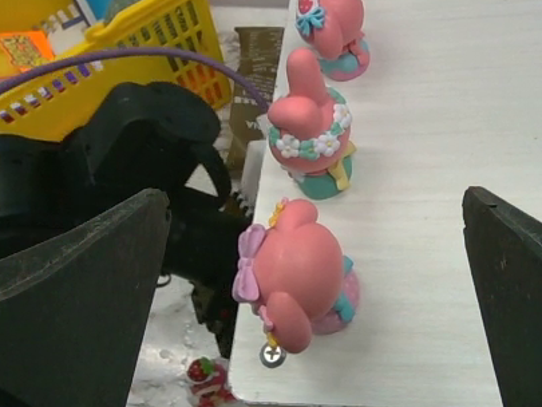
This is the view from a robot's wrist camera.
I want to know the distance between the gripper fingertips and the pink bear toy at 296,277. roughly 2.3 inches
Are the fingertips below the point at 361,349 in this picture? no
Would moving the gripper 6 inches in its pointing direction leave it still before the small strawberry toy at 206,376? no
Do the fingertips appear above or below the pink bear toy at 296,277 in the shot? above
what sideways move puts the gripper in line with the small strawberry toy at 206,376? 4.6 inches left
